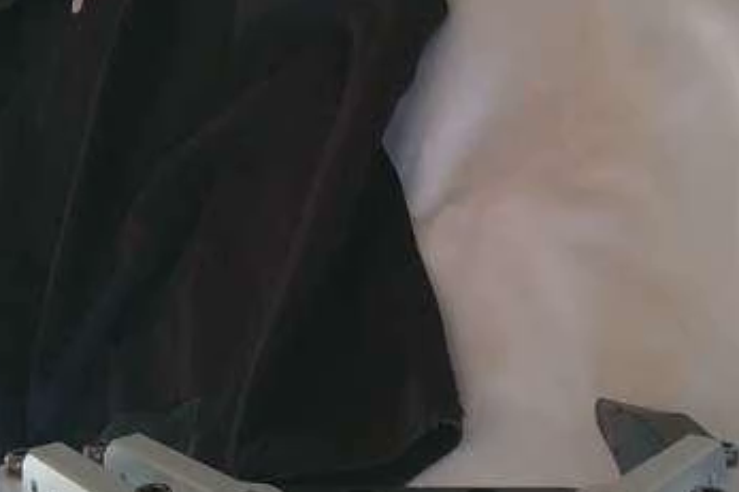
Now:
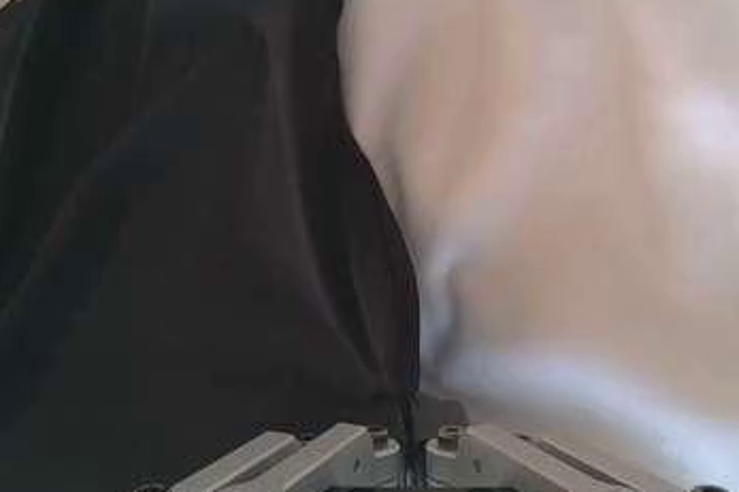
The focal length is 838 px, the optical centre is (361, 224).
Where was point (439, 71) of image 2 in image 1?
[535, 116]
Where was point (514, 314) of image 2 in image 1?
[596, 383]
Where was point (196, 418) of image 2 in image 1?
[265, 437]
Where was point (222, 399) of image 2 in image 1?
[292, 422]
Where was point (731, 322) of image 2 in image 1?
out of view
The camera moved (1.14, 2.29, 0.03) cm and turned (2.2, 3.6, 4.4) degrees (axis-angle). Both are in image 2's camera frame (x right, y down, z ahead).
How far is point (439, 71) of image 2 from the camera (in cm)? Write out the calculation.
Same point in image 1: (535, 116)
Lens distortion: small
Corrected for the turn = (535, 116) rotated by (-2.2, -3.6, -4.4) degrees = (473, 139)
Disparity in y = 139 - 71 = 68 px
Pixels from centre = 139 - 224 = -85 px
Depth = (focal length · move down - pixels from centre · move ahead) / disparity = (838 · 2.29 - (-85) · 0.03) / 68 = (1919.02 - (-2.55)) / 68 = 1921.57 / 68 = 28.3 cm
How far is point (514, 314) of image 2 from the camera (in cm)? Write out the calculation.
Same point in image 1: (596, 383)
Lens distortion: small
Corrected for the turn = (596, 383) rotated by (-2.2, -3.6, -4.4) degrees = (554, 397)
Disparity in y = 397 - 314 = 83 px
Pixels from centre = 397 - 224 = 173 px
Depth = (focal length · move down - pixels from centre · move ahead) / disparity = (838 · 2.29 - 173 · 0.03) / 83 = (1919.02 - 5.19) / 83 = 1913.83 / 83 = 23.1 cm
